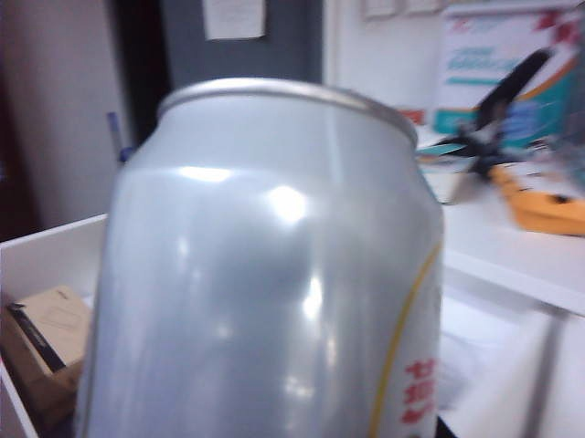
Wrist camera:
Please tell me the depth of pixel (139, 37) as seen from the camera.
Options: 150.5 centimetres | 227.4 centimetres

150.5 centimetres

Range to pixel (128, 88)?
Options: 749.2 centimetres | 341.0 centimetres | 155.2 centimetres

155.2 centimetres

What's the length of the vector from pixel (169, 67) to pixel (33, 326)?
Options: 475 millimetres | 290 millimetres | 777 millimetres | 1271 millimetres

1271 millimetres

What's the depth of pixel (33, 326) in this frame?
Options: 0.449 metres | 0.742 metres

0.449 metres

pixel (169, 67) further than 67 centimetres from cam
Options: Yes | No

Yes

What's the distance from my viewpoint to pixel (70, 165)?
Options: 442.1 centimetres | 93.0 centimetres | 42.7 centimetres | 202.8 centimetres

202.8 centimetres

